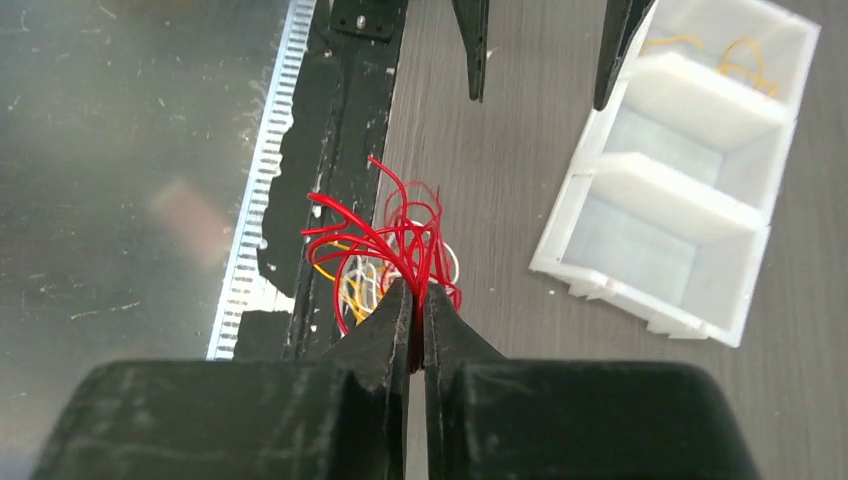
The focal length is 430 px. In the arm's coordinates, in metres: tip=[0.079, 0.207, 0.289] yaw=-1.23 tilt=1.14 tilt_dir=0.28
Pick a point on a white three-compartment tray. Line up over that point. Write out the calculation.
White three-compartment tray: at (655, 237)
Going straight down, the gripper lands at: (385, 332)
Error right in the picture ≈ 0.287 m
Error up in the picture ≈ 0.102 m
Picture right, in the arm's axes = (cos(yaw), sin(yaw)) = (cos(-1.23), sin(-1.23)) = (0.334, -0.942)
Picture up, in the arm's axes = (-sin(yaw), cos(yaw)) = (0.942, 0.334)
Move = error right * picture right + error up * picture up = 0.287 * (0.334, -0.942) + 0.102 * (0.942, 0.334) = (0.192, -0.236) m
Goal = tip + move = (0.079, 0.207) + (0.192, -0.236) = (0.271, -0.029) m
Length of the move = sqrt(0.192^2 + (-0.236)^2) = 0.304 m
Lined up to begin with (within 0.02 m)? 0.304 >= 0.02, so no
